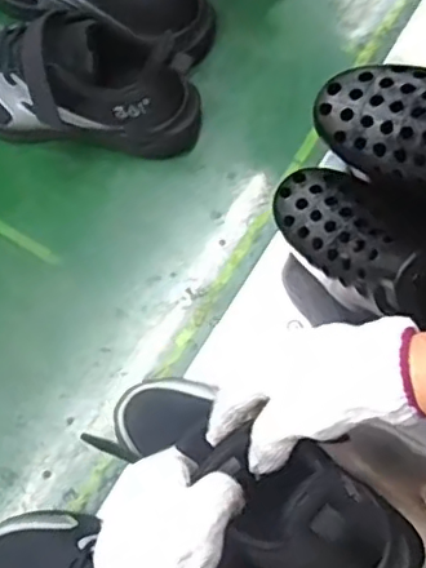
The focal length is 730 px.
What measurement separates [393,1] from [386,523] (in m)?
0.51

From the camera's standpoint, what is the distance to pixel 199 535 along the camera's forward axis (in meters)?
0.40

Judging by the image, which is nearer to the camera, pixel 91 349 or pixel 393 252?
pixel 393 252

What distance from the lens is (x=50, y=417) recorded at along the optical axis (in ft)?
2.02

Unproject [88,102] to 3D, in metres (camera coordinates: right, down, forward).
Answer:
(-0.106, -0.154, 0.618)

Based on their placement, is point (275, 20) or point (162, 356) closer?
point (162, 356)

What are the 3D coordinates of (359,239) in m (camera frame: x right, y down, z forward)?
(0.100, -0.030, 0.499)

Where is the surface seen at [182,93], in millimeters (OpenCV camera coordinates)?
(-27, -168, 644)

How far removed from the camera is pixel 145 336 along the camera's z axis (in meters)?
0.63

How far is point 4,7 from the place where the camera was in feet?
2.37

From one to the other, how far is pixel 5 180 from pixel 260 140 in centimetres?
23.9

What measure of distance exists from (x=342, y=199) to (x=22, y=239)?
0.30 m

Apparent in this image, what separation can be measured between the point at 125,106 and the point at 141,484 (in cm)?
32.9

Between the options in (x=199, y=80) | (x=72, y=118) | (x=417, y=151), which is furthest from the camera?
(x=199, y=80)

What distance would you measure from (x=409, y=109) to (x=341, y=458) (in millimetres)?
361

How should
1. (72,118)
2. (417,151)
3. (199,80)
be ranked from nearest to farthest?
(417,151) < (72,118) < (199,80)

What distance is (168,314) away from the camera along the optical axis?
0.64 m

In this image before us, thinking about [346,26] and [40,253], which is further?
[346,26]

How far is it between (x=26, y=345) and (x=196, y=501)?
10.53 inches

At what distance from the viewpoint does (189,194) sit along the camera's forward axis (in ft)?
2.21

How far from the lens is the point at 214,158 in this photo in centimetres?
67.8

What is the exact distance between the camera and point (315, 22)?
0.72 m

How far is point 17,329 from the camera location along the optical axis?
0.63 m
